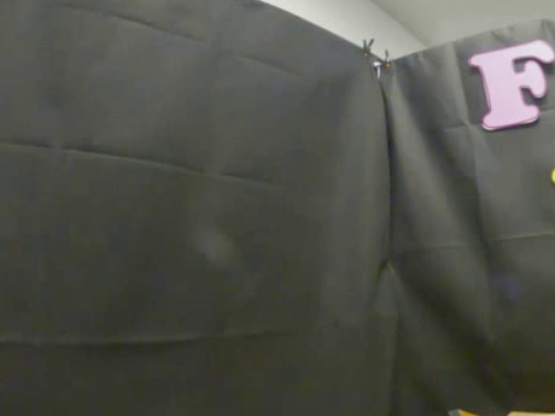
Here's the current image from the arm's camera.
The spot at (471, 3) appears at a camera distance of 221.9 centimeters.
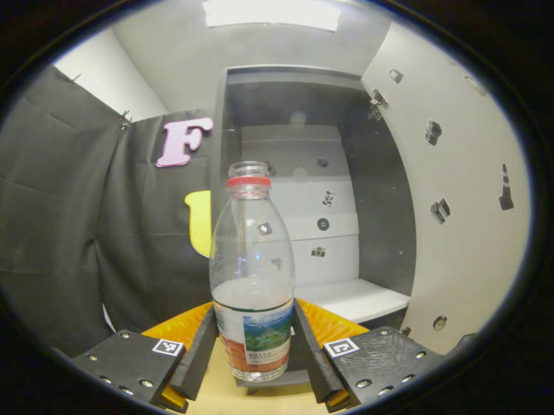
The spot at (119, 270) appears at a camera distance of 55.9 centimeters.
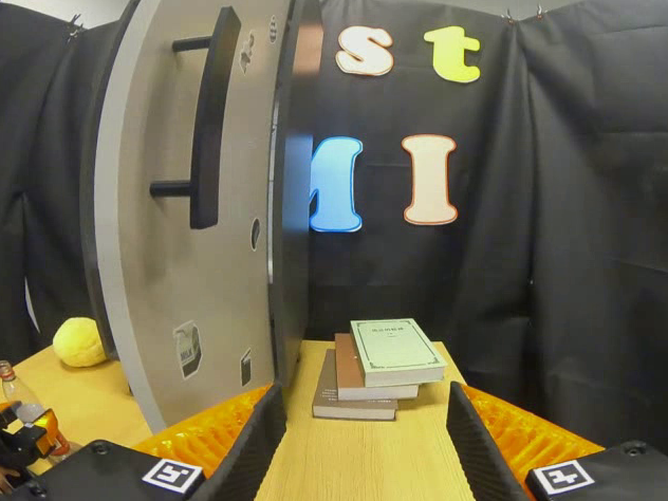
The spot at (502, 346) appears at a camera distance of 89.4 centimeters.
